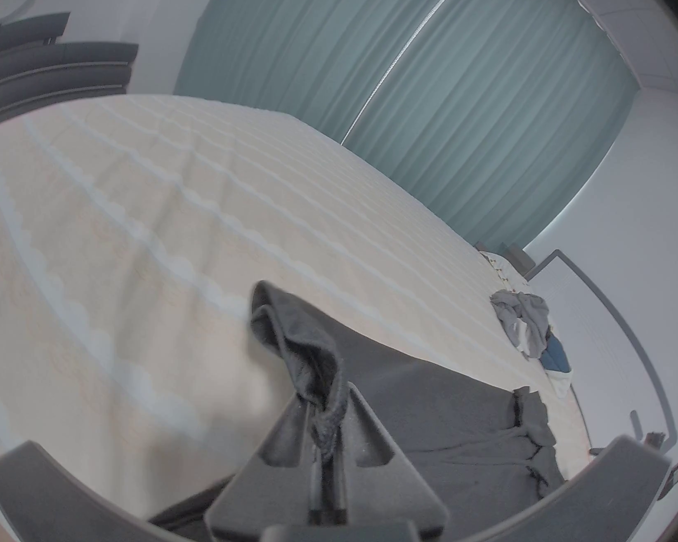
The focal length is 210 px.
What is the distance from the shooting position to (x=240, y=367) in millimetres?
111

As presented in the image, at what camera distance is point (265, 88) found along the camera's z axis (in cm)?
121.4

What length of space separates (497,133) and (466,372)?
1664 mm

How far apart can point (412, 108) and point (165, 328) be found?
164.6 cm

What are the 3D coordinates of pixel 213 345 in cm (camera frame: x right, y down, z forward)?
(-7.4, 4.4, 11.1)

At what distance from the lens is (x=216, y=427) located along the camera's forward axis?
8.1cm

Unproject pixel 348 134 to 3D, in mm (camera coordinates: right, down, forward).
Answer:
(73, -949, 1341)

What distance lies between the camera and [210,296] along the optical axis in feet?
0.429

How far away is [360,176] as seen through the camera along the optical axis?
0.684 metres

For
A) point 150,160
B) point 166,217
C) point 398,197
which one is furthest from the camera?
point 398,197

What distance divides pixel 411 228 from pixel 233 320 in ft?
1.737

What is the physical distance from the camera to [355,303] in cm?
21.5

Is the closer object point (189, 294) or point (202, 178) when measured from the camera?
point (189, 294)

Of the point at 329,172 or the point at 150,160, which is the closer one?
the point at 150,160

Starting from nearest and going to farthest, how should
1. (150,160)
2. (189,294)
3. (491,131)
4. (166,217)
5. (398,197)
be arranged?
(189,294)
(166,217)
(150,160)
(398,197)
(491,131)

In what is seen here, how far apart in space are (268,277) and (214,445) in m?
0.126

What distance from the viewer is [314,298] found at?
0.187m

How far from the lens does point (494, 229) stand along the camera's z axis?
59.37 inches

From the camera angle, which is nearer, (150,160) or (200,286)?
(200,286)

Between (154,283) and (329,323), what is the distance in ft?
0.409

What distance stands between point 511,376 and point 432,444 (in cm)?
33.9

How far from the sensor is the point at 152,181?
0.157 meters

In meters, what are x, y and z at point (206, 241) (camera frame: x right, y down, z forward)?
(-0.111, -0.026, 0.159)
